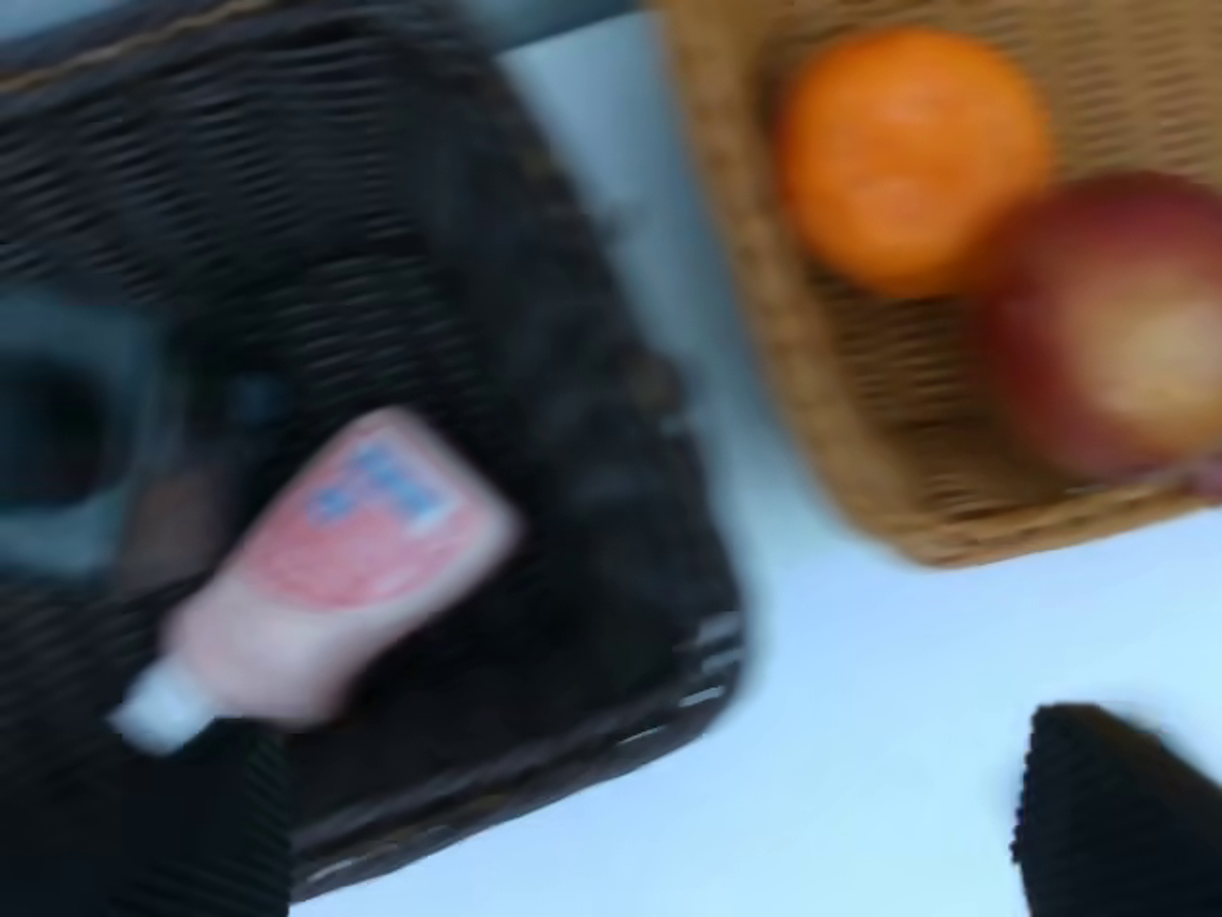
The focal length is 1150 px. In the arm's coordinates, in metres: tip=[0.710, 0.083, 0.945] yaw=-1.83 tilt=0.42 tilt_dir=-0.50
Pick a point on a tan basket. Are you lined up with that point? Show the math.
Tan basket: at (888, 415)
Going straight down, the gripper lands at: (550, 571)
Offset right in the image ≈ 0.105 m
Offset up in the image ≈ 0.046 m
Image right, in the arm's axes = (cos(yaw), sin(yaw)) = (cos(-1.83), sin(-1.83)) = (-0.256, -0.967)
Image up, in the arm's axes = (-sin(yaw), cos(yaw)) = (0.967, -0.256)
Move = offset right × image right + offset up × image up = 0.105 × (-0.256, -0.967) + 0.046 × (0.967, -0.256) = (0.018, -0.113) m
Target = tip + move = (0.710, 0.083) + (0.018, -0.113) = (0.728, -0.030) m
Length of the move = √(0.018² + (-0.113)²) = 0.114 m
Lined up (within 0.02 m)? 0.114 ≥ 0.02, so no
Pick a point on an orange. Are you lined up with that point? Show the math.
Orange: at (913, 132)
Going straight down, the gripper lands at: (550, 571)
Offset right in the image ≈ 0.099 m
Offset up in the image ≈ 0.121 m
Image right, in the arm's axes = (cos(yaw), sin(yaw)) = (cos(-1.83), sin(-1.83)) = (-0.256, -0.967)
Image up, in the arm's axes = (-sin(yaw), cos(yaw)) = (0.967, -0.256)
Move = offset right × image right + offset up × image up = 0.099 × (-0.256, -0.967) + 0.121 × (0.967, -0.256) = (0.092, -0.127) m
Target = tip + move = (0.710, 0.083) + (0.092, -0.127) = (0.802, -0.044) m
Length of the move = √(0.092² + (-0.127)²) = 0.157 m
Lined up (within 0.02 m)? 0.157 ≥ 0.02, so no
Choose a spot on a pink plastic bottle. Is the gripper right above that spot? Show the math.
Pink plastic bottle: at (384, 533)
Going straight down, the gripper lands at: (550, 571)
Offset right in the image ≈ -0.043 m
Offset up in the image ≈ 0.014 m
Image right, in the arm's axes = (cos(yaw), sin(yaw)) = (cos(-1.83), sin(-1.83)) = (-0.256, -0.967)
Image up, in the arm's axes = (-sin(yaw), cos(yaw)) = (0.967, -0.256)
Move = offset right × image right + offset up × image up = -0.043 × (-0.256, -0.967) + 0.014 × (0.967, -0.256) = (0.025, 0.038) m
Target = tip + move = (0.710, 0.083) + (0.025, 0.038) = (0.735, 0.121) m
Length of the move = √(0.025² + 0.038²) = 0.045 m
Lined up (within 0.02 m)? 0.045 ≥ 0.02, so no
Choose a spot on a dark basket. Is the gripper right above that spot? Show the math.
Dark basket: at (312, 180)
Going straight down, the gripper lands at: (550, 571)
Offset right in the image ≈ -0.065 m
Offset up in the image ≈ 0.110 m
Image right, in the arm's axes = (cos(yaw), sin(yaw)) = (cos(-1.83), sin(-1.83)) = (-0.256, -0.967)
Image up, in the arm's axes = (-sin(yaw), cos(yaw)) = (0.967, -0.256)
Move = offset right × image right + offset up × image up = -0.065 × (-0.256, -0.967) + 0.110 × (0.967, -0.256) = (0.123, 0.035) m
Target = tip + move = (0.710, 0.083) + (0.123, 0.035) = (0.833, 0.118) m
Length of the move = √(0.123² + 0.035²) = 0.128 m
Lined up (within 0.02 m)? 0.128 ≥ 0.02, so no
